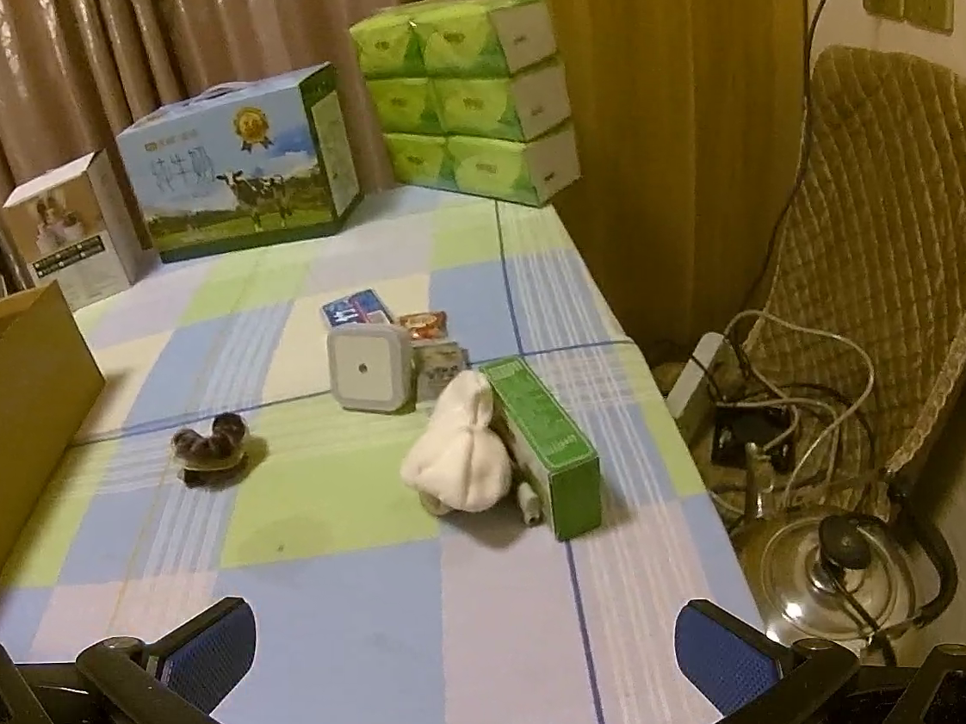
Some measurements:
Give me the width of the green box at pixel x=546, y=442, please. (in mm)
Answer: 41 mm.
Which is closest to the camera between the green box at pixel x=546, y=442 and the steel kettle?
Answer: The green box.
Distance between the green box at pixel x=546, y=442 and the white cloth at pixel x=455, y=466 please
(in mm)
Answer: 52 mm.
